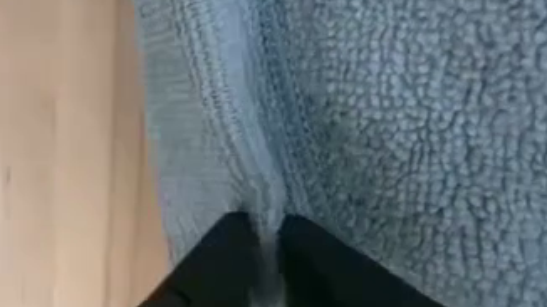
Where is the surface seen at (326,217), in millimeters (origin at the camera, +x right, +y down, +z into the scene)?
(10, 13, 111)

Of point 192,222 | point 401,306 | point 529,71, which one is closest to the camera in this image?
point 401,306

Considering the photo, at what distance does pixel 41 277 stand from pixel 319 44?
100mm

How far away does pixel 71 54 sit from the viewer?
0.128 metres

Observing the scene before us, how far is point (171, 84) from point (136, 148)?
0.072 ft

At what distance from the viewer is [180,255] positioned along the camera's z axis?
122mm

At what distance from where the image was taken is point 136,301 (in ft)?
0.441

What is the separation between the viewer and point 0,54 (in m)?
0.137

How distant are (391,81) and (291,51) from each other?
21 millimetres

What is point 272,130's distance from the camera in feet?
0.358

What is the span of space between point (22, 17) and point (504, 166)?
11.5 cm

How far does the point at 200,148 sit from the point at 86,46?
0.041m

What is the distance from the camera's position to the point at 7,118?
0.140m

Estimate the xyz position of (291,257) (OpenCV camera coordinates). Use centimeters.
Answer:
(0.3, 1.8, 9.6)

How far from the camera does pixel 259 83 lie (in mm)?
108

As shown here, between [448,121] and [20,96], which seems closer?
[448,121]

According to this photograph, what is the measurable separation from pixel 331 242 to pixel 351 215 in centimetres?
1.8

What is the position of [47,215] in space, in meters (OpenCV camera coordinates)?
(-0.060, 0.017, 0.140)

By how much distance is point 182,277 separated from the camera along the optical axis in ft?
0.247

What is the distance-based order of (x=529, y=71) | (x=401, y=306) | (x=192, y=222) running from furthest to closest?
(x=192, y=222)
(x=529, y=71)
(x=401, y=306)

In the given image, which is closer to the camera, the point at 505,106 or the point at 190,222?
the point at 505,106

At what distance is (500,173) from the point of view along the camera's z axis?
95 millimetres
